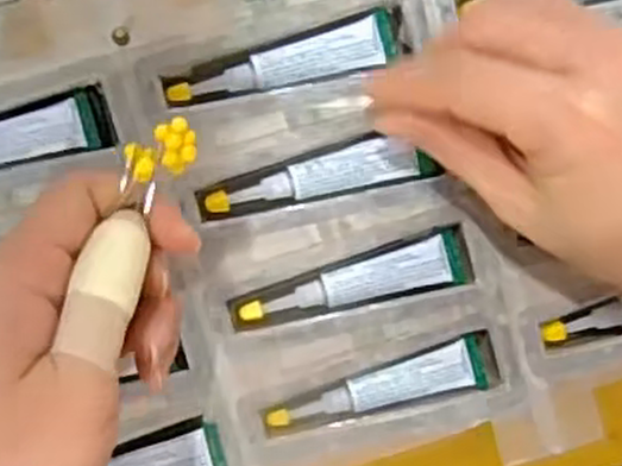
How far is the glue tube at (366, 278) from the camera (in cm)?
35.6
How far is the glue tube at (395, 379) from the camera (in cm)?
36.0
